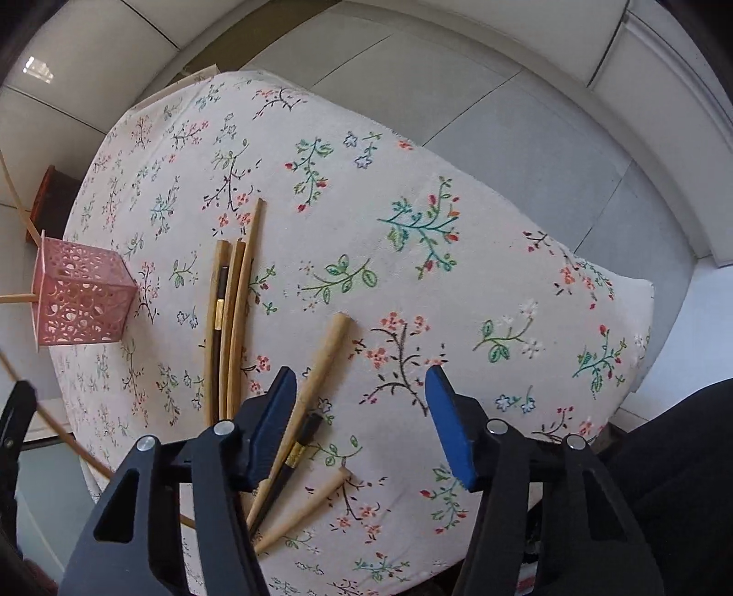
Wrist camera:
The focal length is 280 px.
What's the depth to the spot at pixel (x=349, y=124) in millimeters? No need to be exact. Digits only.
Answer:
158
Is the spot at pixel (x=295, y=66) more than 900mm from where the picture was taken? (Y/N)
Answer:
N
What is the distance between the camera and the spot at pixel (x=336, y=181) in millimeters? No need to be exact. Digits only.
Answer:
158
Estimate depth: the spot at pixel (x=227, y=284). (Unit: millimeters) No need to be exact. Digits only.
Answer:
166
